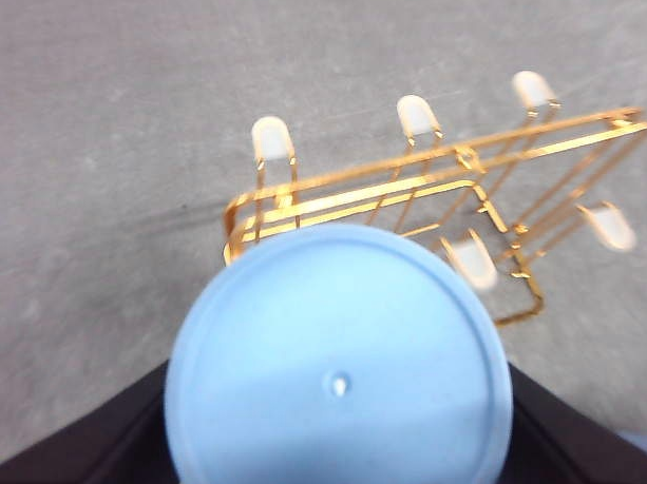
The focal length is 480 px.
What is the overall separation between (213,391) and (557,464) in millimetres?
58

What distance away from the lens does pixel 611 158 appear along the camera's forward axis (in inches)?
17.94

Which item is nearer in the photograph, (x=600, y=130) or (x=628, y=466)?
(x=628, y=466)

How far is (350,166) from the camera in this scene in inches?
16.73

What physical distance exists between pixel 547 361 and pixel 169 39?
1.448 feet

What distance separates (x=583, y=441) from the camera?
0.079 m

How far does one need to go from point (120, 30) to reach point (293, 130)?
0.198 meters

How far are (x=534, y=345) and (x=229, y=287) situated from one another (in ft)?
1.137

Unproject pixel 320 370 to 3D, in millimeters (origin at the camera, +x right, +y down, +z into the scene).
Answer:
(-1, 22, 82)

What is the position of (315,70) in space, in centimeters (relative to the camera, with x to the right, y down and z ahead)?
(-0.8, -16.8, 46.8)

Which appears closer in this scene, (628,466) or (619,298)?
(628,466)

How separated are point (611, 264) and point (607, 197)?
0.067 m

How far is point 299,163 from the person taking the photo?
0.421 m

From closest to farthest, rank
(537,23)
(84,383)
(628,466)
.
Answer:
(628,466) → (84,383) → (537,23)

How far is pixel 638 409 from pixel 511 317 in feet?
0.368

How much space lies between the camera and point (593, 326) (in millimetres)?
383

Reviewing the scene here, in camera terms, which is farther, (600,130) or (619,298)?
(600,130)

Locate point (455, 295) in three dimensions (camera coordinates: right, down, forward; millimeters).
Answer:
(24, 10, 86)

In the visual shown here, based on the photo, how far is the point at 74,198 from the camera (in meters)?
0.388

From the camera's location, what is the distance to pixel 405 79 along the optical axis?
0.474 metres

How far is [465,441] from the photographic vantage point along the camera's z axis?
0.081 m

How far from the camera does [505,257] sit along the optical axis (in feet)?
1.306

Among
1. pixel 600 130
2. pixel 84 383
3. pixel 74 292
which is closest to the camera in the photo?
pixel 84 383
